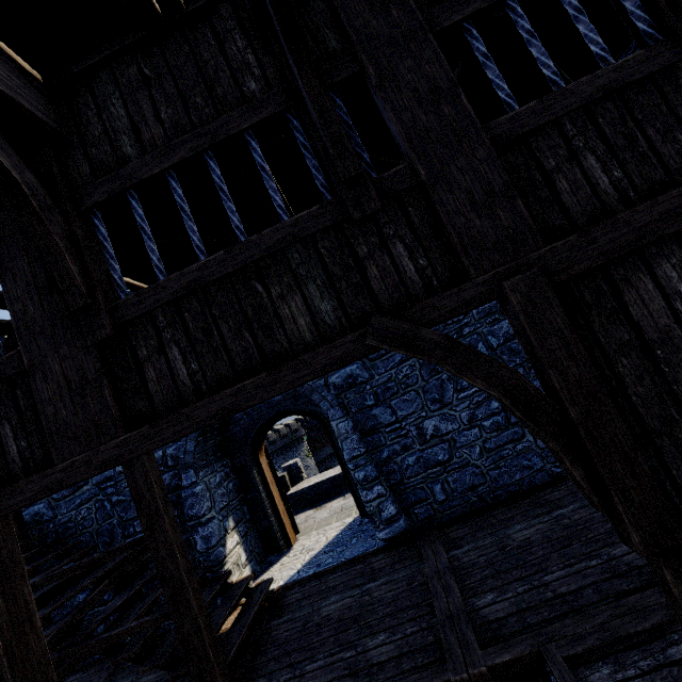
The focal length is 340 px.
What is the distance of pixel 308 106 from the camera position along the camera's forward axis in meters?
2.22

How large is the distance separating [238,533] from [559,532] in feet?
19.0

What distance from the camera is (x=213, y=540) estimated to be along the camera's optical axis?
6285mm

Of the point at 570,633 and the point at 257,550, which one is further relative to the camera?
the point at 257,550

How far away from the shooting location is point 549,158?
216 cm

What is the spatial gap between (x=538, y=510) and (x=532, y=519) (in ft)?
0.76

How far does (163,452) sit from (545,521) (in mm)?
6728

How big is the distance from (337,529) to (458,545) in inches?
130

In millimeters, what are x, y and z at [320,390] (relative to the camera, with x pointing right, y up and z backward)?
(-390, -930, -6398)

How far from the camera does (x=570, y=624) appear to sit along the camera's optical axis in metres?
3.18

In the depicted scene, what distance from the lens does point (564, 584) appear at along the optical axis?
3697 mm

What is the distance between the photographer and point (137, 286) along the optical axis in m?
5.90

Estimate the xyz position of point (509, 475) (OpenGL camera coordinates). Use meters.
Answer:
(2.95, -2.35, -5.95)

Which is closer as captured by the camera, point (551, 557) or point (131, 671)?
point (551, 557)

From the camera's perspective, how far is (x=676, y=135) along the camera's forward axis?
208cm

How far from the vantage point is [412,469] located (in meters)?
6.16

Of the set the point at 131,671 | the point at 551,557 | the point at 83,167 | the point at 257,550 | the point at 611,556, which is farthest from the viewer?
the point at 257,550

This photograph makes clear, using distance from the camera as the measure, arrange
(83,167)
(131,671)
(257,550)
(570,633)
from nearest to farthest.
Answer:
1. (83,167)
2. (570,633)
3. (131,671)
4. (257,550)

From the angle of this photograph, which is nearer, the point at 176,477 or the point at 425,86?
the point at 425,86

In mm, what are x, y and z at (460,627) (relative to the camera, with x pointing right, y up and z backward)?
(1296, -3092, -3686)

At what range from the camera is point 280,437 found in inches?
2110

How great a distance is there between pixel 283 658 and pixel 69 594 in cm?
343

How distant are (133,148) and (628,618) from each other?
5.65m
